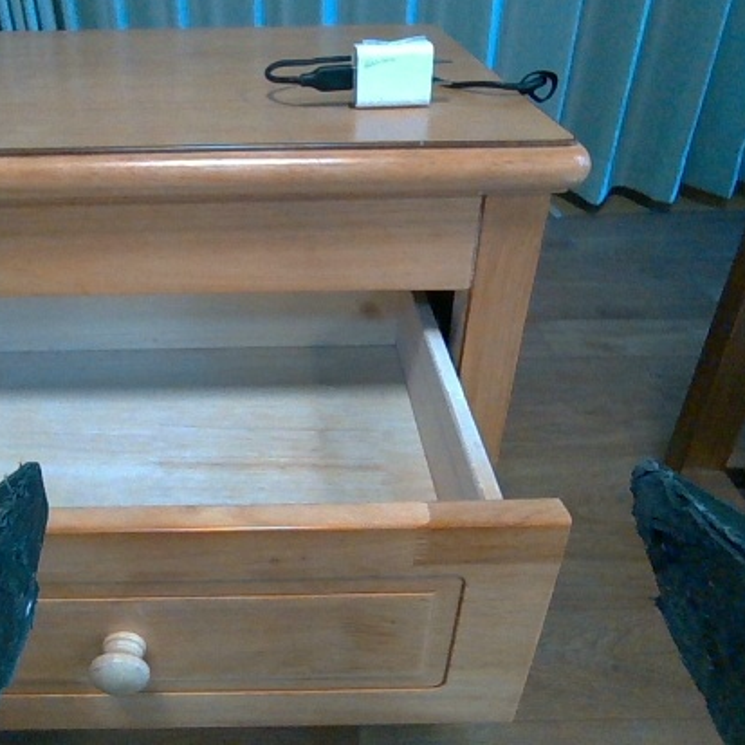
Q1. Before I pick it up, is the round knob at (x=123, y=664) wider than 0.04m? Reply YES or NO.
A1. NO

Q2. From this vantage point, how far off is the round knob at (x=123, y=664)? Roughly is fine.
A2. about 30cm

